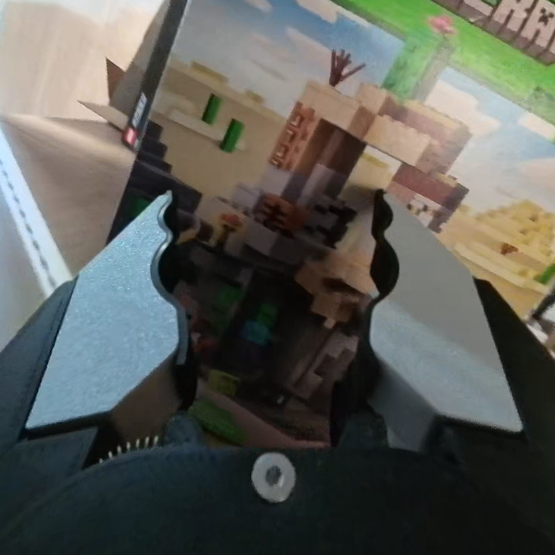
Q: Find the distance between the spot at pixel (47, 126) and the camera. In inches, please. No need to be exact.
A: 17 in
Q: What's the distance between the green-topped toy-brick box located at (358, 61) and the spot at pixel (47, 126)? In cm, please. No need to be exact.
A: 47 cm
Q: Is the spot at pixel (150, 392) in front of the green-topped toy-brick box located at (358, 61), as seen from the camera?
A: Yep
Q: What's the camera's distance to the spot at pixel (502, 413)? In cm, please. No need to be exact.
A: 6 cm
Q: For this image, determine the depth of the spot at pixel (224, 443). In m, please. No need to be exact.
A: 0.19 m
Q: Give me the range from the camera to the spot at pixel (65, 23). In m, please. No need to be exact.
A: 0.45 m
